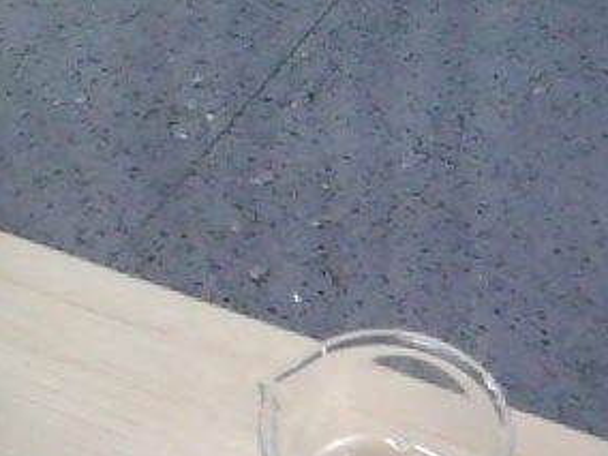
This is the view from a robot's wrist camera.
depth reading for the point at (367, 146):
38.9 cm
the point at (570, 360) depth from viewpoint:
30.8 cm
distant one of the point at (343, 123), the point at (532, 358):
the point at (343, 123)
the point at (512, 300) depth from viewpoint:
32.7 cm
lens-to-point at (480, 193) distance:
36.7 cm
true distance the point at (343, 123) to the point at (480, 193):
6.4 cm
